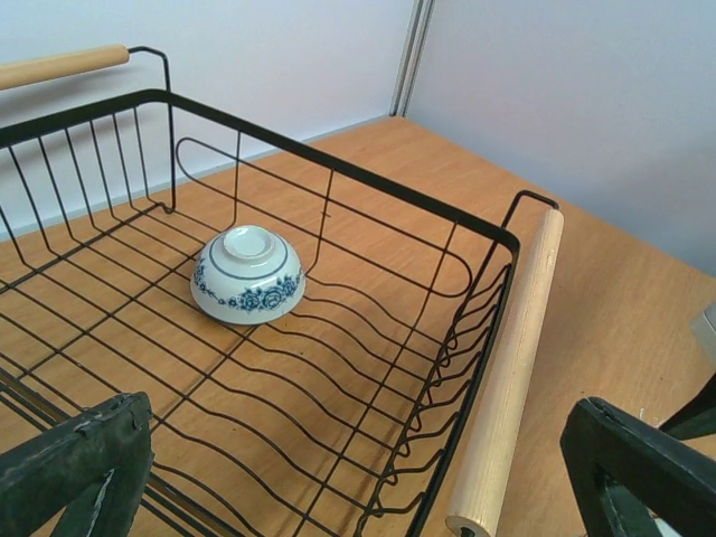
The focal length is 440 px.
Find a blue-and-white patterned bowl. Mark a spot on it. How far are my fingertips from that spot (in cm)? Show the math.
Where the fingertips would meet: at (357, 420), depth ~ 9.5 cm
Blue-and-white patterned bowl: at (247, 280), depth ~ 42.0 cm
Ahead = object depth - fingertip depth = 42.0 - 9.5 = 32.5 cm
Right of the fingertips ~ -10.3 cm
Down from the fingertips ~ -1.9 cm
Total distance = sqrt(ahead**2 + right**2 + down**2) = sqrt(32.5**2 + (-10.3)**2 + (-1.9)**2) = 34.1 cm
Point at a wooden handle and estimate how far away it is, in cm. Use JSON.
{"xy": [478, 495], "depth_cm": 16.5}
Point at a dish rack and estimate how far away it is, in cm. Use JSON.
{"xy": [311, 422], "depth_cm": 37.9}
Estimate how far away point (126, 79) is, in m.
0.491
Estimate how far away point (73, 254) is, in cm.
47.6
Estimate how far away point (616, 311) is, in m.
0.568
